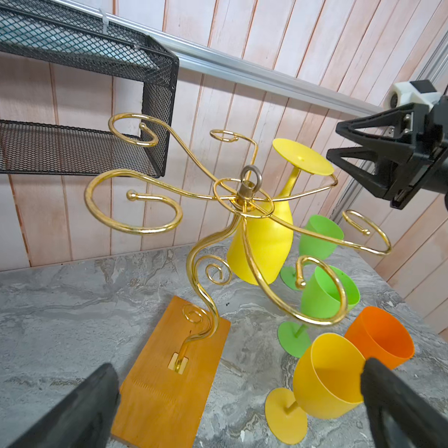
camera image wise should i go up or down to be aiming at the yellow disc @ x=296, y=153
up
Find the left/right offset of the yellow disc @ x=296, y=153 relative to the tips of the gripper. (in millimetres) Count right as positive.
64
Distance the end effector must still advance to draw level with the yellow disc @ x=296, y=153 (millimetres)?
223
